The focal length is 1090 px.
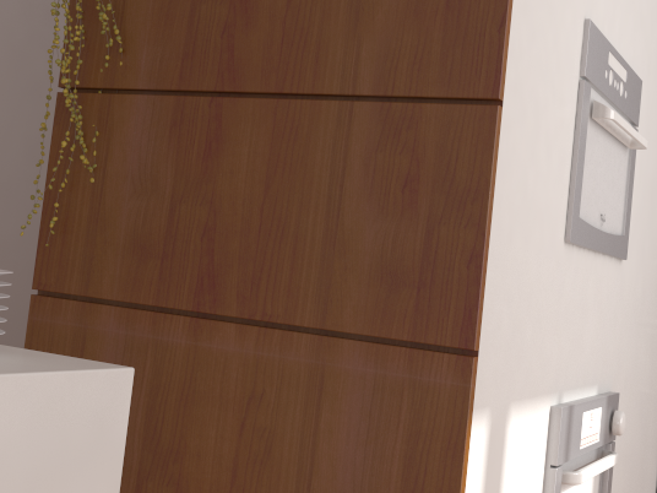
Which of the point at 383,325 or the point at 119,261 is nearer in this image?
the point at 383,325

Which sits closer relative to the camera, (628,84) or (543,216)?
(543,216)

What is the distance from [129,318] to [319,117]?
20.4 inches

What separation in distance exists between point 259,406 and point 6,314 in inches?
123

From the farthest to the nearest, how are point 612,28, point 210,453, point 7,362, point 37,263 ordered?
point 612,28
point 37,263
point 210,453
point 7,362

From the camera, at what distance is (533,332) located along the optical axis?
203 cm

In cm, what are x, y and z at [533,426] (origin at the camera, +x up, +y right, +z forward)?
(-34, 39, 208)

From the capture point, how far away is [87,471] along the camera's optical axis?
908 millimetres

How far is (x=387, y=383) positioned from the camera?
5.84 feet

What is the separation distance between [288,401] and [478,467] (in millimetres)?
331

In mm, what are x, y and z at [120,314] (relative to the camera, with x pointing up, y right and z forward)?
(-126, -385, 2015)

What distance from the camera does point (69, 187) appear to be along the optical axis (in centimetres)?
209

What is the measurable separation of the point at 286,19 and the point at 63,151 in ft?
1.63

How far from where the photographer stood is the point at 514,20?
5.80 ft

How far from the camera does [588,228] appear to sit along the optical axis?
2.33 metres

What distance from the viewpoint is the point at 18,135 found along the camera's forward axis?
4687 mm

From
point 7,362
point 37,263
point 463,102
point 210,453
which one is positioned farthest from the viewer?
point 37,263

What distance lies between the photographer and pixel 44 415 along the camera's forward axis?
2.79ft

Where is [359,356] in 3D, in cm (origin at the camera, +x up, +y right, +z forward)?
(-18, 5, 180)

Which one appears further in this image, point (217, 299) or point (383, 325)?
point (217, 299)

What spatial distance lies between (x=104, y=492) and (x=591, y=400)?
168 cm

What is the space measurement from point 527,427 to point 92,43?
1.10 m

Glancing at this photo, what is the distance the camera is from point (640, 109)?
2.81 metres
